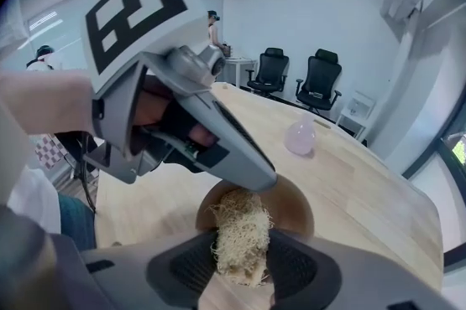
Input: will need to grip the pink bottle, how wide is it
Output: 0.082 m
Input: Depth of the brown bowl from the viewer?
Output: 0.126 m
